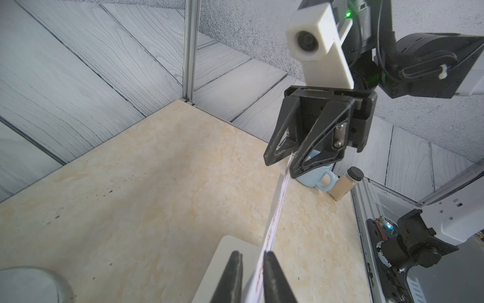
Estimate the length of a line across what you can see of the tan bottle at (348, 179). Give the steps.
Real span ~ 10.7 cm
Opposite edges: (332, 196), (359, 169)
Span in the image = sqrt((359 - 332)**2 + (196 - 169)**2) = 38 px
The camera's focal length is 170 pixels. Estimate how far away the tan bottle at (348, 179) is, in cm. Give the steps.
Distance = focal length * real span / span in the image = 170 * 10.7 / 38 = 47.9 cm
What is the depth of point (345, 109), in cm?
15.1
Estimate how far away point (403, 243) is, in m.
0.389
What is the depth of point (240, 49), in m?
0.555
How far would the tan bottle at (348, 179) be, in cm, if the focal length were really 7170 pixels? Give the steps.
Distance = focal length * real span / span in the image = 7170 * 10.7 / 38 = 2018.9 cm
